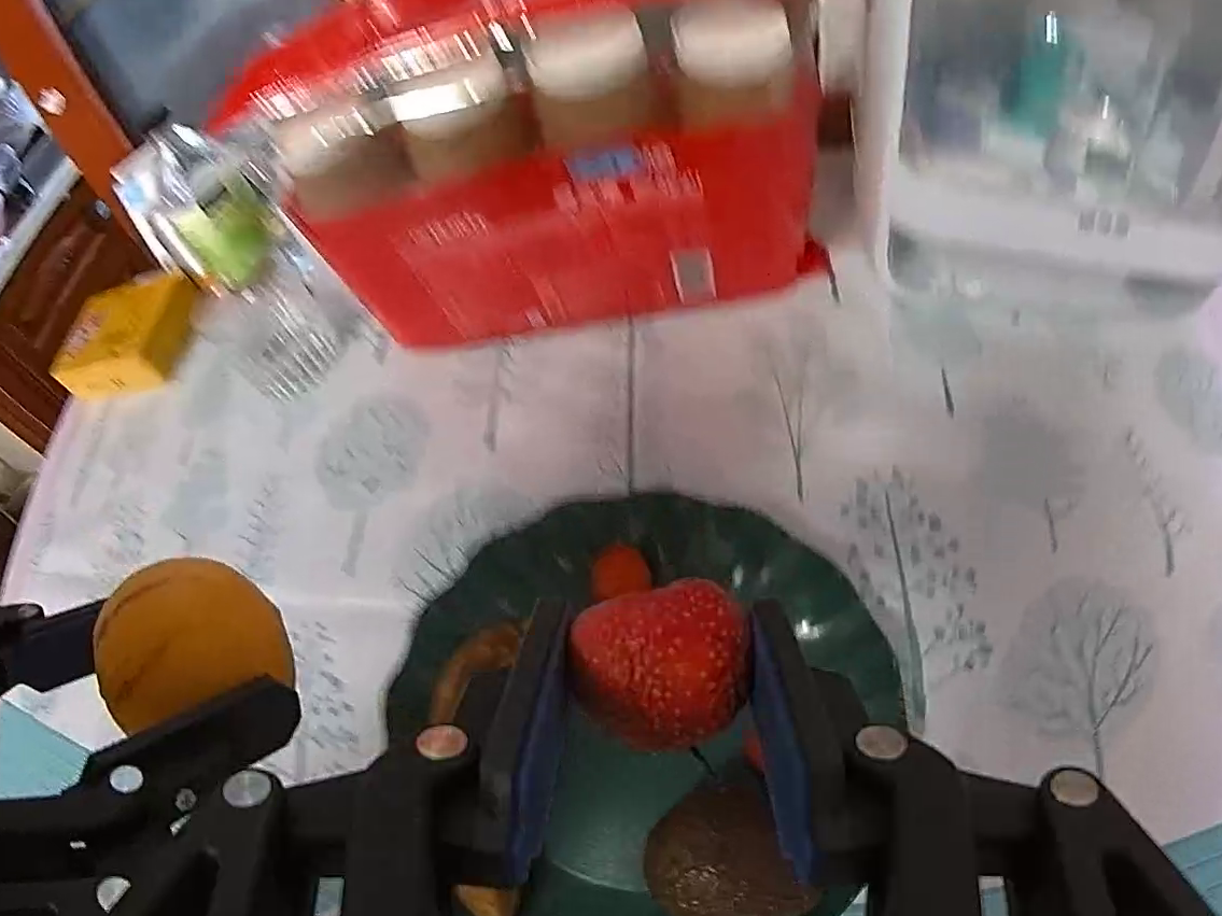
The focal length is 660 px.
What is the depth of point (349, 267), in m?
0.327
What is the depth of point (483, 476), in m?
0.368
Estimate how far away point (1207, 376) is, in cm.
32.4
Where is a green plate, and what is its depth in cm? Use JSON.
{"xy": [861, 632], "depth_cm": 27.1}
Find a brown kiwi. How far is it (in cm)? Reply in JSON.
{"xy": [721, 858], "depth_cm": 20.4}
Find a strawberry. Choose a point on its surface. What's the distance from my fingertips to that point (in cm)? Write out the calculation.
Where the fingertips would meet: at (663, 626), depth ≈ 12.9 cm
Strawberry: at (662, 659), depth ≈ 10.5 cm
Ahead = object depth - fingertip depth = 10.5 - 12.9 = -2.4 cm
Right of the fingertips ≈ 0.0 cm
Down from the fingertips ≈ -0.1 cm
Total distance = √(ahead² + right² + down²) = √((-2.4)² + 0.0² + (-0.1)²) = 2.4 cm
